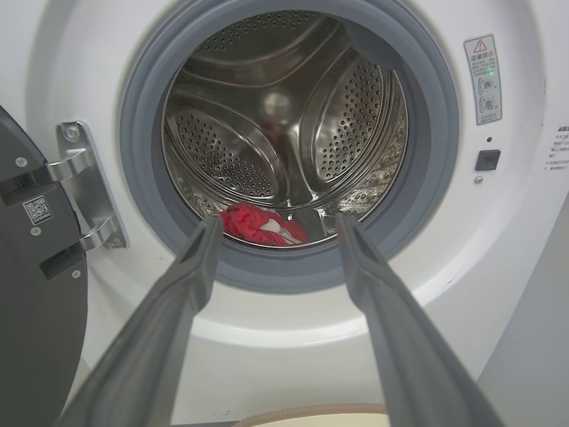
Distance of the surface at <348, 346> from the lens in cm? Roughly is fine.

roughly 42 cm

I'm trying to figure out if the surface at <332, 34> or the surface at <535, 212> is closer to the camera. Which?

the surface at <535, 212>

The surface at <201, 267> is how far from the camera in cm? Roughly is fine.

roughly 9 cm

How much further from the camera does the surface at <353, 142> appear to be than the surface at <274, 296> in cm? Roughly is fine.

roughly 29 cm

What distance separates the surface at <114, 36> from the camera in cm? Roughly is fine.

roughly 24 cm

